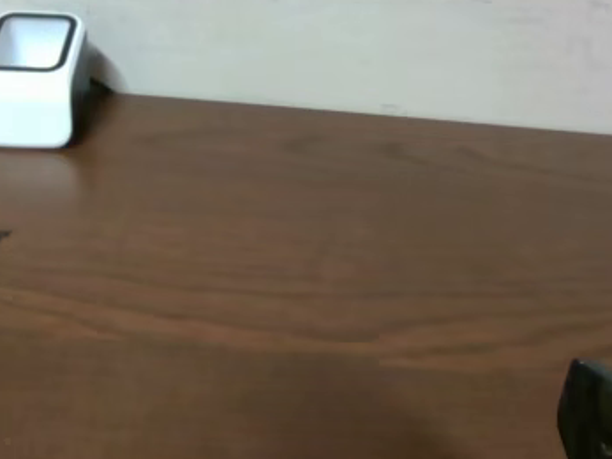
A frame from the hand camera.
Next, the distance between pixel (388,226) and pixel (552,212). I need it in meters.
0.142 meters
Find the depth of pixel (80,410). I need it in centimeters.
27.1 centimeters
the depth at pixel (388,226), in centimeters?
43.0 centimeters
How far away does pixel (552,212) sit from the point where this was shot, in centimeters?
47.1 centimeters
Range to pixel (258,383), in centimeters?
29.8 centimeters
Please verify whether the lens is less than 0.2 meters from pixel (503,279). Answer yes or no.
no
